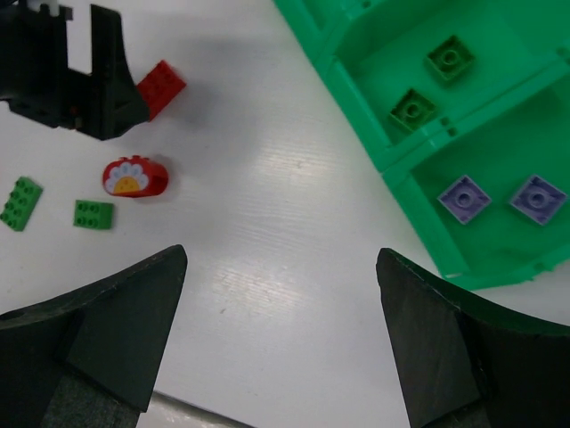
What distance is the surface at (260, 347) from the camera at? Answer in a sentence. Answer: I'd say 366 millimetres.
Along the viewing direction, how far away is the green tray seen at (356, 116)? Tell me briefly. Answer: Roughly 312 millimetres.
Along the viewing direction, how far away is the surface at (372, 340)? Answer in a sentence. Answer: The camera is 339 millimetres from the surface at (372, 340).
how much further back is the surface at (217, 45) compared to the surface at (549, 14)
Answer in a sentence. Answer: It's 119 millimetres deeper.
Need to know the nearer one: the surface at (553, 118) or the surface at (216, 347). Tell me briefly. Answer: the surface at (553, 118)
